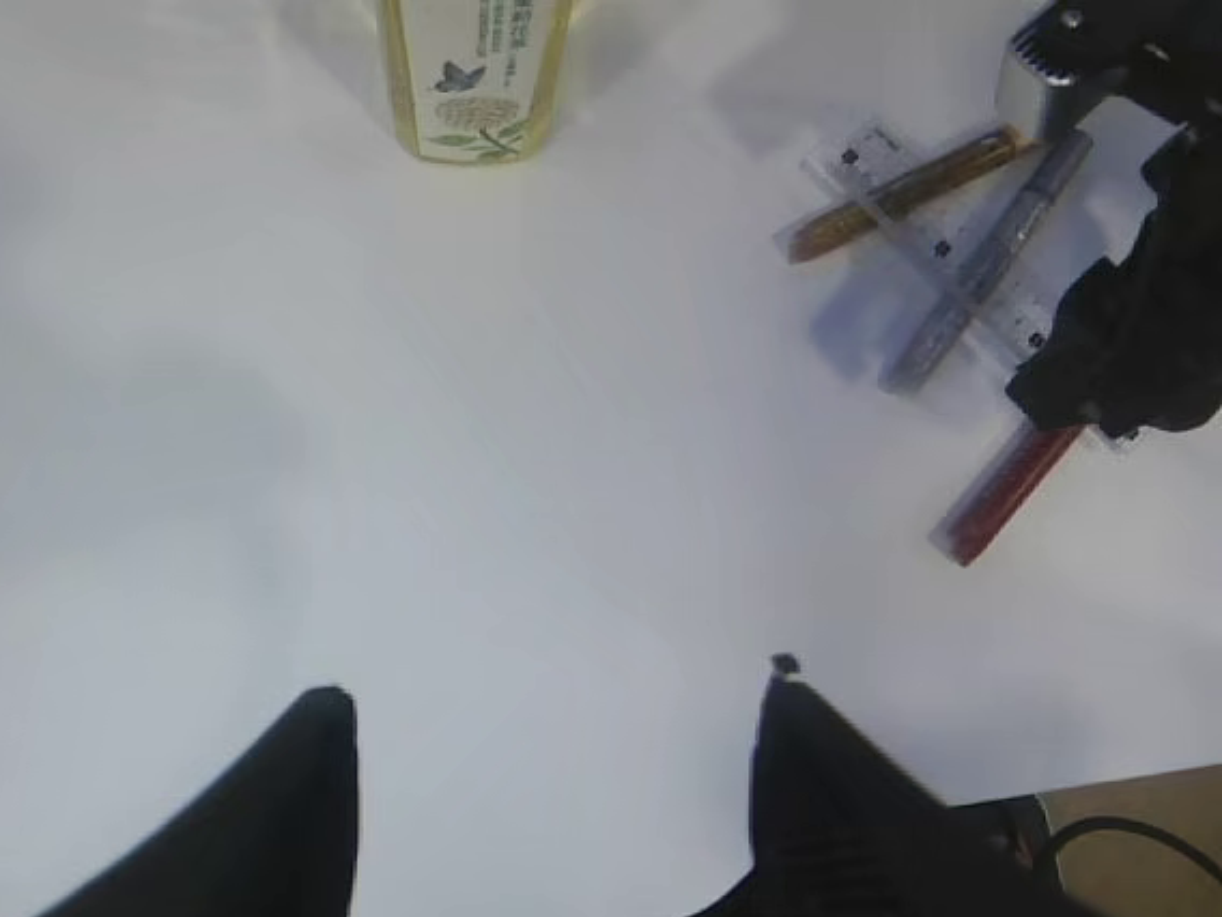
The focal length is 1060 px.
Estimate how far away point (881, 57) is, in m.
0.429
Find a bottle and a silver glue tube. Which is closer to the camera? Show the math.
Bottle: at (474, 65), depth ≈ 32.8 cm
Silver glue tube: at (986, 267), depth ≈ 41.7 cm
Depths: 32.8 < 41.7
Closer to the camera: bottle
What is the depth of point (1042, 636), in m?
0.412
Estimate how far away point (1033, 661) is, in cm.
41.0
